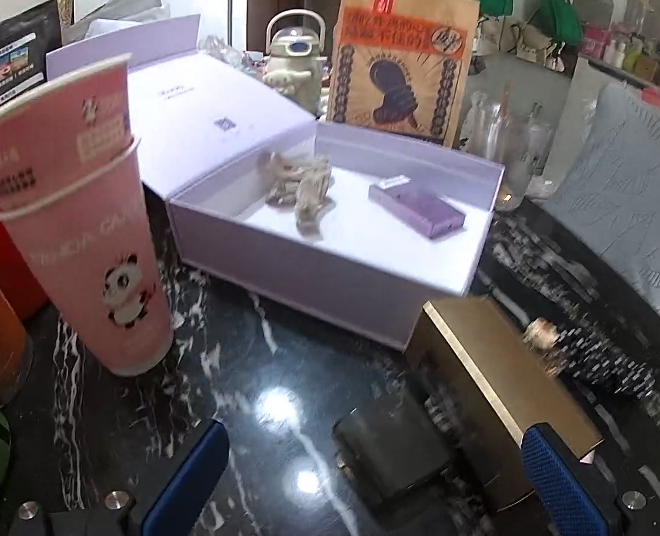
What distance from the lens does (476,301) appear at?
0.175m

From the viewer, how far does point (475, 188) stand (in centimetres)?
35.6

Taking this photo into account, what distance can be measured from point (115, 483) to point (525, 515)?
226 millimetres

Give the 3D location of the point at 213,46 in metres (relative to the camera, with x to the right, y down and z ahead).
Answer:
(-0.187, -0.347, 0.465)

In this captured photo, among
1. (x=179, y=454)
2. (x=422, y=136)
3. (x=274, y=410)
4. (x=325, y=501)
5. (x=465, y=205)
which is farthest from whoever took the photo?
(x=422, y=136)

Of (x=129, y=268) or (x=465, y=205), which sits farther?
(x=465, y=205)

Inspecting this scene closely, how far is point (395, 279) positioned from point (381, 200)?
0.562 feet

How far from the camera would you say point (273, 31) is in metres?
0.517

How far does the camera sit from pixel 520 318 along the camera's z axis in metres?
0.247

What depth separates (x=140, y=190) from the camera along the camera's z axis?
165 millimetres

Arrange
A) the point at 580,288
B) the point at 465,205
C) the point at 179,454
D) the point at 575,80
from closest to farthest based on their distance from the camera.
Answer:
the point at 179,454 < the point at 580,288 < the point at 465,205 < the point at 575,80

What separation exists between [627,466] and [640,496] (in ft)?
0.559

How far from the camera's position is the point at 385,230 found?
1.063 feet

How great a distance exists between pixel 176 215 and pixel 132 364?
0.117 meters

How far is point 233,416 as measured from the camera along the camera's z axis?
0.187 metres

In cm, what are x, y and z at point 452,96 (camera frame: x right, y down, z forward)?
(13.3, -20.3, 36.8)

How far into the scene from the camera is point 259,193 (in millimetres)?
359

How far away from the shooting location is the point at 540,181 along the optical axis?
1.478 m

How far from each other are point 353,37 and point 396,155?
14.9 cm

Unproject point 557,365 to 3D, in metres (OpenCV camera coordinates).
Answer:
(0.135, 0.055, 0.178)

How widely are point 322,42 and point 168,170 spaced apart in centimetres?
41.0

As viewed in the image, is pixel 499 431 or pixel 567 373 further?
pixel 567 373

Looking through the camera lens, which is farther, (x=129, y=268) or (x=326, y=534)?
(x=129, y=268)
